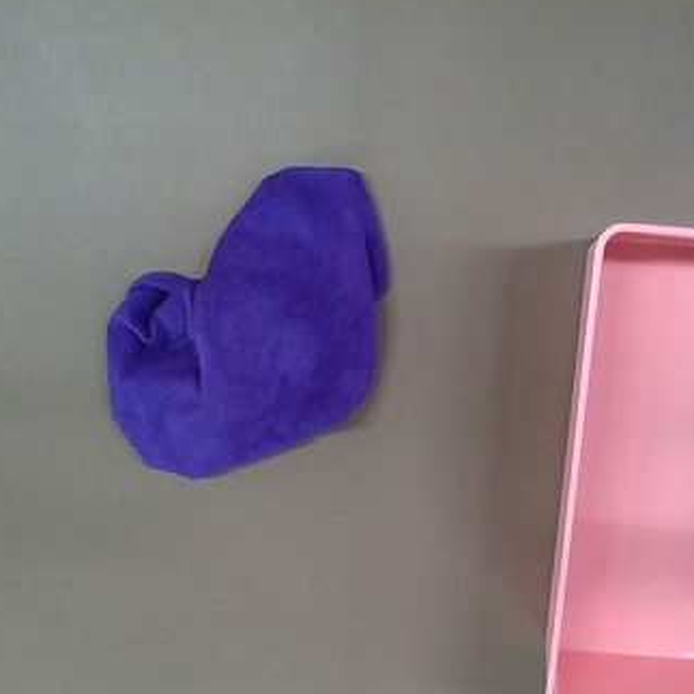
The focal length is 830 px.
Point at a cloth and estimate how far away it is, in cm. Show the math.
Position in the image: (258, 329)
Endpoints: (128, 439), (383, 239)
Size in pixels = √((383 − 128)² + (439 − 239)²) = 324 px
Physical size ≈ 22.3 cm
Distance = focal length × physical size / size in pixels = 830 × 22.3 / 324 = 57.1 cm
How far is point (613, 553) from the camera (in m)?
0.60
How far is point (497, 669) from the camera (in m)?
0.64
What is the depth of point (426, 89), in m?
0.52
